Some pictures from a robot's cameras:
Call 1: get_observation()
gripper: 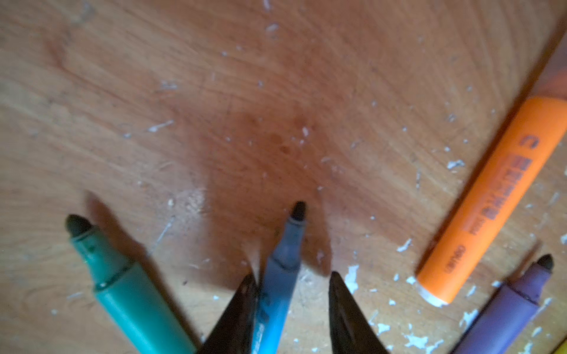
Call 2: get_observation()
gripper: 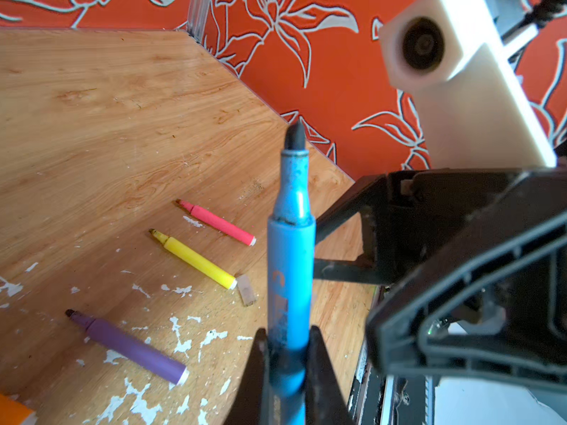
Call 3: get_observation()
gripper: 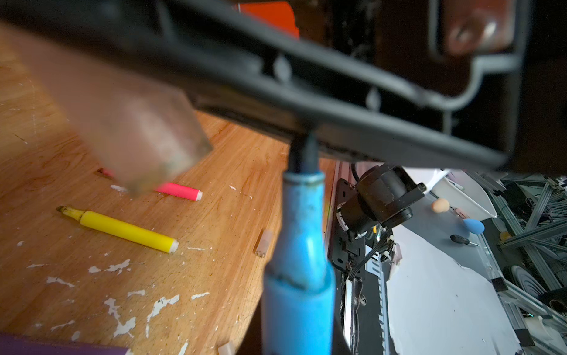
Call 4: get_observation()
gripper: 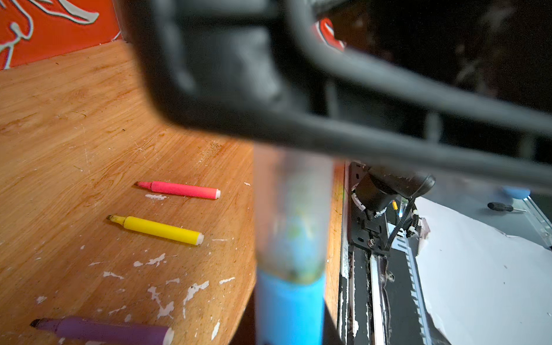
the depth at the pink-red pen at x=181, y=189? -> 12.1 inches
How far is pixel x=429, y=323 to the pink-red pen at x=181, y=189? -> 15.7 inches
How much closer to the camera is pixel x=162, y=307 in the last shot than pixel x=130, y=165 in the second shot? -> 10.3 inches
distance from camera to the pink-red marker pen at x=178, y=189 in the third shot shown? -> 11.2 inches
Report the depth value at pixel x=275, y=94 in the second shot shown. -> 26.3 inches
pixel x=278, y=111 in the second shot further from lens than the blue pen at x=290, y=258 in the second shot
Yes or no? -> yes
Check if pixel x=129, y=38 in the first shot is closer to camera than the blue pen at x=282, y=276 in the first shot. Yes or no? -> yes
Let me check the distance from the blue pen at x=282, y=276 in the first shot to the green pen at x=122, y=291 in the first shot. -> 2.4 inches
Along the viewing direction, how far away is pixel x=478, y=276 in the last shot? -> 13.4 inches
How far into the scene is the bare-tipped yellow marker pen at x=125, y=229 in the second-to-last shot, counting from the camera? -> 9.2 inches
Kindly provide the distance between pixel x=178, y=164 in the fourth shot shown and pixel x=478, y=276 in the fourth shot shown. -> 22.0 inches
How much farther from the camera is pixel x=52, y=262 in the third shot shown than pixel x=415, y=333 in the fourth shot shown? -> 5.4 inches
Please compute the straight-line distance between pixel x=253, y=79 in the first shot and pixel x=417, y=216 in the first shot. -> 3.8 inches
